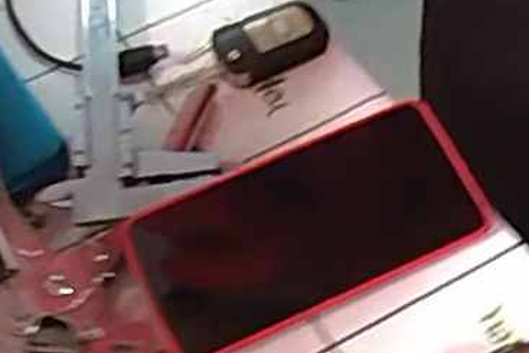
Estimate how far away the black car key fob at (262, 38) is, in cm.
46.3
